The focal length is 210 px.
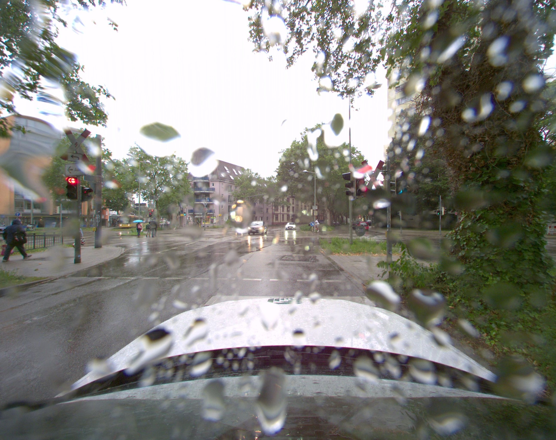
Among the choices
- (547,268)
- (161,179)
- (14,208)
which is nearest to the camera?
(547,268)

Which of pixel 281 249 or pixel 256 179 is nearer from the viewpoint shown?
pixel 281 249

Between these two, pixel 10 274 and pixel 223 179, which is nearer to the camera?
pixel 10 274

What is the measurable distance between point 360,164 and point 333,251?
4085 millimetres

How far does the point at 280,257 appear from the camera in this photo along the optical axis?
8.38 m

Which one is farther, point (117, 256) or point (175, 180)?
point (175, 180)

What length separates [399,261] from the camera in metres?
7.41

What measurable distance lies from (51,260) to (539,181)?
38668mm

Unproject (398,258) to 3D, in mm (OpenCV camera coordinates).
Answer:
(4589, 1521, 8158)

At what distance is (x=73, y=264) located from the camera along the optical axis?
7.48 m

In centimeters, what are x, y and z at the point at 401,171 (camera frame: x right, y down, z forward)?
(387, -150, 675)

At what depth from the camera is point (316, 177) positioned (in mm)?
32227

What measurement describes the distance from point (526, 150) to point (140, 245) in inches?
1813

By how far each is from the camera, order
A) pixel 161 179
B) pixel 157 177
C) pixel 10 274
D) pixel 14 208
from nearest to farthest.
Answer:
pixel 10 274 < pixel 161 179 < pixel 157 177 < pixel 14 208

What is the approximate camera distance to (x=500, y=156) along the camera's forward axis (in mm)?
23093

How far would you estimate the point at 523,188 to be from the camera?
74.3 feet

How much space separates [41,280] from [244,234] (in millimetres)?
24902

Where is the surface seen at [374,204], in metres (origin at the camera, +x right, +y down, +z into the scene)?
(17.92, -2.65, 40.17)

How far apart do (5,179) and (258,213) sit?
55.1 m

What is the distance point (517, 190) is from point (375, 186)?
26441 millimetres

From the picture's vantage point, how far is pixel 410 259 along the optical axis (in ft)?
25.8

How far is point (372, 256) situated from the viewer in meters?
8.58

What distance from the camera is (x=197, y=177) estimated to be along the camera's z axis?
52.7m
